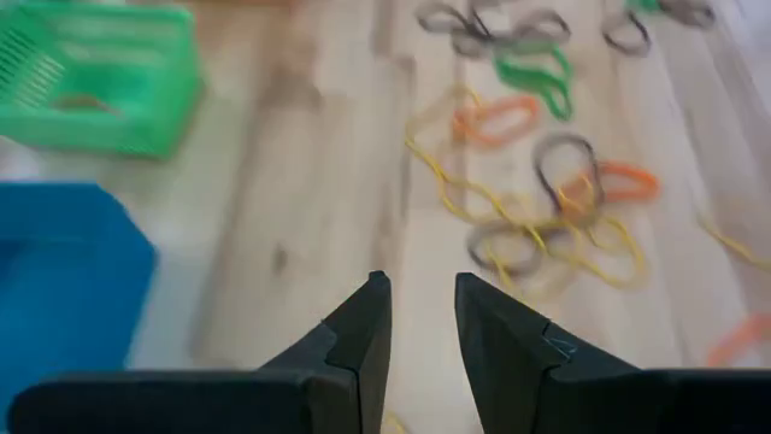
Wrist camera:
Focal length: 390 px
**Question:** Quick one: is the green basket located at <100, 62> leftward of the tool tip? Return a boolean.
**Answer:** True

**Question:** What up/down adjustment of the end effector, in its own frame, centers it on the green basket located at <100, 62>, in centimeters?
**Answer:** Move 7.1cm up.

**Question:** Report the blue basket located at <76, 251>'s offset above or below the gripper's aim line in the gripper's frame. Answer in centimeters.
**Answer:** Move 5.6cm down.

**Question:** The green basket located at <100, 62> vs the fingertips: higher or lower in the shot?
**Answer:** The green basket located at <100, 62> is higher in the shot.

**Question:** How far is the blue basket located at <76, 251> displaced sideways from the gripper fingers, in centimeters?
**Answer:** Looks like 22.7cm to the left.

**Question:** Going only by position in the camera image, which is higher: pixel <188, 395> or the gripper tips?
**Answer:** In the camera image, the gripper tips appear higher than pixel <188, 395>.

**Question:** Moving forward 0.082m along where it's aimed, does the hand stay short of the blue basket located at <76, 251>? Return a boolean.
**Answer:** True

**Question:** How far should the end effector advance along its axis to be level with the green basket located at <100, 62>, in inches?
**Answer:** 10.5in.

